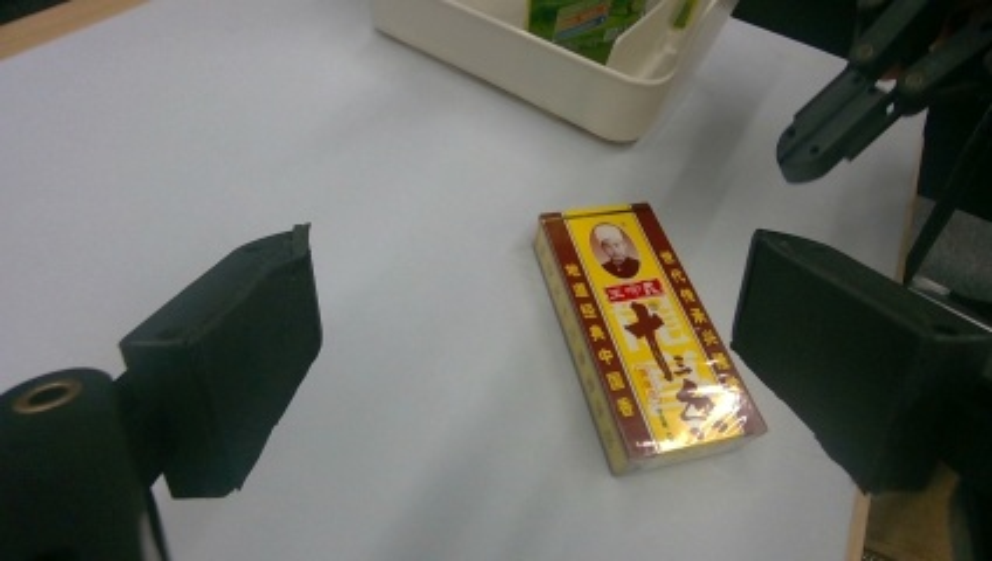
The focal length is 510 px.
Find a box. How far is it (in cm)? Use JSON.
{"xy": [672, 410], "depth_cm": 19.2}
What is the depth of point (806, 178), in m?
0.20
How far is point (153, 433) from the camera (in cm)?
6.5
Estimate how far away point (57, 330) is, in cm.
20.7
